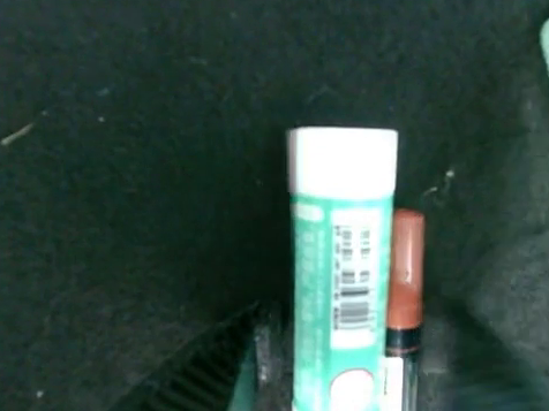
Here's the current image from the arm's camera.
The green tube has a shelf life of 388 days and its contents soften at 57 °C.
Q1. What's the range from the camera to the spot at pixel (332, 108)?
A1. 12.8 cm

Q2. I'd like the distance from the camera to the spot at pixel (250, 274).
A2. 13.1 cm

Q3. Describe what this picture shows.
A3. A green tube with a white cap lies beside a slimmer brown-capped item on a dark surface, with part of a black ridged gripper at the bottom edge.

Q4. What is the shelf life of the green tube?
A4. 388 days

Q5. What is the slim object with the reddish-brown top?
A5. It is a slim, capped item that looks like a pen or marker.

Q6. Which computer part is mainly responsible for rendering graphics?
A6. The GPU (graphics processing unit)

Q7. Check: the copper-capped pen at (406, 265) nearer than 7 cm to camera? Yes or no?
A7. no

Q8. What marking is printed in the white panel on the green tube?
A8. A barcode of black lines

